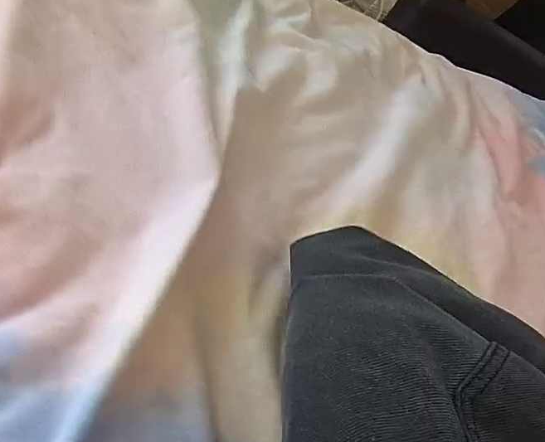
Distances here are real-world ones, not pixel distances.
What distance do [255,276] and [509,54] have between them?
0.82 metres

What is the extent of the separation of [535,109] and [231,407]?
0.60 meters

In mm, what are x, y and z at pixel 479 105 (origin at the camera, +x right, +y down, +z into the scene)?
(206, -124, 605)

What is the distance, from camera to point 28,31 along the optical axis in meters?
0.34

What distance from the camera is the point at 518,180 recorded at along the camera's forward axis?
533 millimetres

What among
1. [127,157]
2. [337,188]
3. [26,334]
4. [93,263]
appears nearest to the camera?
[26,334]

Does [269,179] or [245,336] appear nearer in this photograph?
[245,336]

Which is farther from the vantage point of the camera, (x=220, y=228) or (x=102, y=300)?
(x=220, y=228)

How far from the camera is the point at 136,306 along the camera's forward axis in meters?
0.25

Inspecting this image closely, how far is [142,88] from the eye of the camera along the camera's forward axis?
13.62 inches

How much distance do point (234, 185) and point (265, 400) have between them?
0.419 ft

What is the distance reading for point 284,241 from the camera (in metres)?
0.33

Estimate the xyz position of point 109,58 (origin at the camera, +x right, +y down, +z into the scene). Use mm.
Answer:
(-97, -99, 354)

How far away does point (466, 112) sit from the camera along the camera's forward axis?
1.882 ft

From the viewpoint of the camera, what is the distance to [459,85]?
611 mm

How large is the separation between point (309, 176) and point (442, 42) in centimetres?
66.2

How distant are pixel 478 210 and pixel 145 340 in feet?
0.99

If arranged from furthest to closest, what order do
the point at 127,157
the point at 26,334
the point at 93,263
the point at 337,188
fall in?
the point at 337,188
the point at 127,157
the point at 93,263
the point at 26,334

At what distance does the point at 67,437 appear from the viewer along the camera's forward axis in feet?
0.61

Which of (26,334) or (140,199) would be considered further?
(140,199)

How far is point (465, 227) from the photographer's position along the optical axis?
0.43m

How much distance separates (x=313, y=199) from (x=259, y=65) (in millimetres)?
120

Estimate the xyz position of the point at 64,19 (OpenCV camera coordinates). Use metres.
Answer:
(-0.130, -0.131, 0.361)
